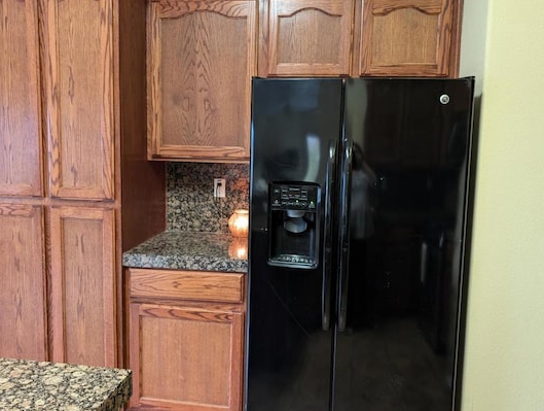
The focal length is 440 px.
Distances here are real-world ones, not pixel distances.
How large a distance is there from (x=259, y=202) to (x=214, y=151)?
2.01 ft

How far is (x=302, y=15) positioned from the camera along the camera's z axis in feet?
7.20

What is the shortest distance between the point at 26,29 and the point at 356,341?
2.04 meters

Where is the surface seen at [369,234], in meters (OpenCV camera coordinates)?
(0.39, 0.11, 1.74)

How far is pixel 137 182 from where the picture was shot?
2.25 m

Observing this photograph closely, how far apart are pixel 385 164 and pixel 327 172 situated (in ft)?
0.73

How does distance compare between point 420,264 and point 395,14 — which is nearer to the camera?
point 420,264

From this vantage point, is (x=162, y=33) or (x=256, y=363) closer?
(x=256, y=363)

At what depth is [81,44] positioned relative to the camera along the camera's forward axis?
200 centimetres

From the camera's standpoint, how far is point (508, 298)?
5.85 feet

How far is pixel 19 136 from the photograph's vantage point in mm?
2083

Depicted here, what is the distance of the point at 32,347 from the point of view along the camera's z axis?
2.19 meters

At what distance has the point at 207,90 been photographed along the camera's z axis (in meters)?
2.28

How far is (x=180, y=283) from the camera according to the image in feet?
6.91

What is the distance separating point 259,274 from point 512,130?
1159 mm

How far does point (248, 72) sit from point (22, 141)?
1151mm

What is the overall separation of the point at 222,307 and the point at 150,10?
1.55 m

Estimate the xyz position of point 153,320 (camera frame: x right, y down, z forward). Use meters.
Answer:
(-0.58, 0.56, 2.14)

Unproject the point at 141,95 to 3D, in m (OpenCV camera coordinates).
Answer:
(-0.68, -0.57, 2.25)

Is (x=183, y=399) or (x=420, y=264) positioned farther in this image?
(x=183, y=399)

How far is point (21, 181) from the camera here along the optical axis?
6.91ft
